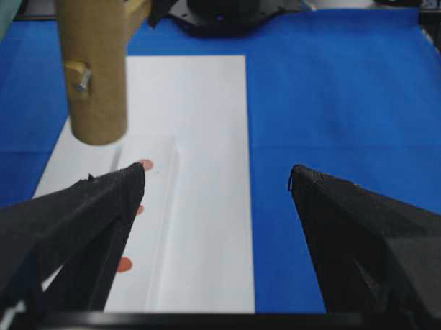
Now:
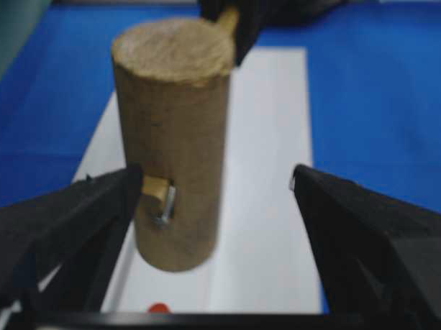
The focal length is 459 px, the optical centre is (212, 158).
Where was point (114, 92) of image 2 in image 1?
hidden
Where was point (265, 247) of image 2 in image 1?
[210, 216]
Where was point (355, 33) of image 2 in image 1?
[288, 41]
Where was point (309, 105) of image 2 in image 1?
[248, 102]
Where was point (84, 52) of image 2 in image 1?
[48, 61]
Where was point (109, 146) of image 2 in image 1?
[74, 141]
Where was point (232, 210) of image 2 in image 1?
[182, 188]
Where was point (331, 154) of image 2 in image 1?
[266, 140]
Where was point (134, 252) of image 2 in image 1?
hidden
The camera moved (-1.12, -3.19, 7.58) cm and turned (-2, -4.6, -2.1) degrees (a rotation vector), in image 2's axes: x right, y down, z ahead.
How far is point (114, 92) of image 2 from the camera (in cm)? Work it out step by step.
Match in image 1: hidden, so can't triangulate
Depth by eye ≈ 55.3 cm
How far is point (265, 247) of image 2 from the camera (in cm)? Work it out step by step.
Match in image 1: (210, 216)
Lens distortion: small
With the camera's turn undone = (210, 216) rotated by (2, 4.6, 2.1) degrees = (245, 200)
Disparity in y = 200 − 247 = -47 px
Pixels from centre = 200 − 158 = 42 px
Depth = (focal length × move down − pixels from centre × move ahead) ÷ disparity = (459 × (-3.19) − 42 × 7.58) ÷ (-47) = (-1464.21 − 318.36) ÷ (-47) = -1782.57 ÷ (-47) = 37.9 cm
